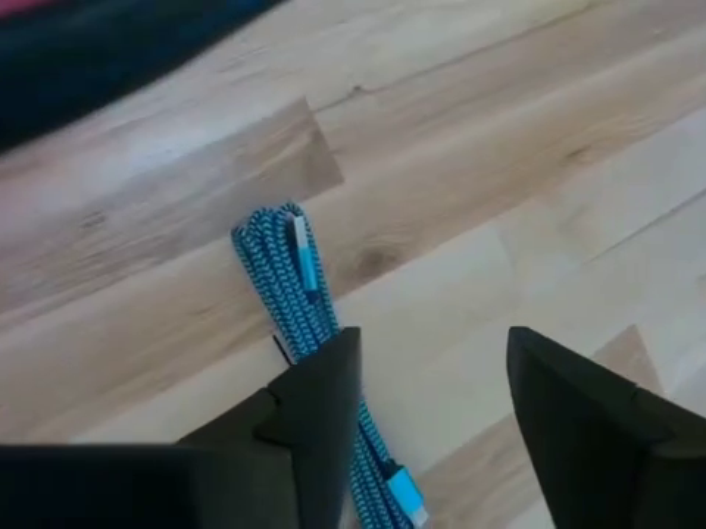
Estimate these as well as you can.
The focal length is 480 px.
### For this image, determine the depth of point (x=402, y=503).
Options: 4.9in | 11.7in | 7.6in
7.6in

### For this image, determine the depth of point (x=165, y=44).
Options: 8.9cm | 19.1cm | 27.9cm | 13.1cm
19.1cm

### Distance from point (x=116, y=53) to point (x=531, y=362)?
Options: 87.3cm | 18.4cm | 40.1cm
18.4cm

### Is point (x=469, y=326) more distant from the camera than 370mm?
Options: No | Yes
No

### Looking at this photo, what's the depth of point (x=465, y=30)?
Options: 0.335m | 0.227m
0.227m

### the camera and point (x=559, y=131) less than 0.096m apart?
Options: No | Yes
No

